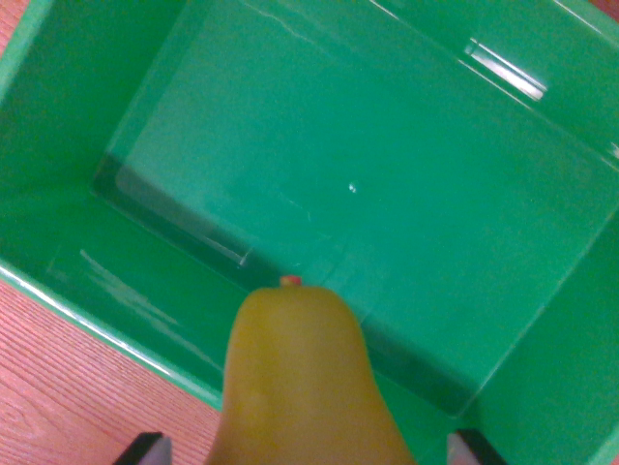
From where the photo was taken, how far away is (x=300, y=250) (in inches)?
18.03

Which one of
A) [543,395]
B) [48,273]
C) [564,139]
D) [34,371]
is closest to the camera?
[48,273]

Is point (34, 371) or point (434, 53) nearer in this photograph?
point (434, 53)

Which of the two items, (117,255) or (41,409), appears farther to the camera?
(41,409)

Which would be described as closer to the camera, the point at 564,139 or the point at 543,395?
the point at 543,395

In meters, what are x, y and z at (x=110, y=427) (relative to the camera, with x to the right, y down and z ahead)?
(-0.165, 0.154, 0.486)

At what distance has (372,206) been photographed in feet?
1.478

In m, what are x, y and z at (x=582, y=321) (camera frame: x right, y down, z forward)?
(0.187, 0.057, 0.414)

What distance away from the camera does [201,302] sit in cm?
41.9

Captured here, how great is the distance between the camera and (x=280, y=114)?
442 millimetres

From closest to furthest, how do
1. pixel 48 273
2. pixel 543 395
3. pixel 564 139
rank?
1. pixel 48 273
2. pixel 543 395
3. pixel 564 139

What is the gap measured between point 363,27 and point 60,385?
14.34 inches

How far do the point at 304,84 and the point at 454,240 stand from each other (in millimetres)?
163

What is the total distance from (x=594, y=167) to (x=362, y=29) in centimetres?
19.8

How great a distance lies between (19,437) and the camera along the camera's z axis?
48.9cm

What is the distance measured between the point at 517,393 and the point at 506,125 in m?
0.196

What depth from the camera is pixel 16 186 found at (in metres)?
0.372

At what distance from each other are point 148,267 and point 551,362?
11.47 inches

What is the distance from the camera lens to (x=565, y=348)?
41.4 centimetres

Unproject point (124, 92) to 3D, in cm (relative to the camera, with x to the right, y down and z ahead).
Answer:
(-13.5, -10.4, 42.5)

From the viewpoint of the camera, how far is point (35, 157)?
373 millimetres

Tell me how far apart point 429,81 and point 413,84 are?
1.2cm

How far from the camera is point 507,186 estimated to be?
17.50 inches
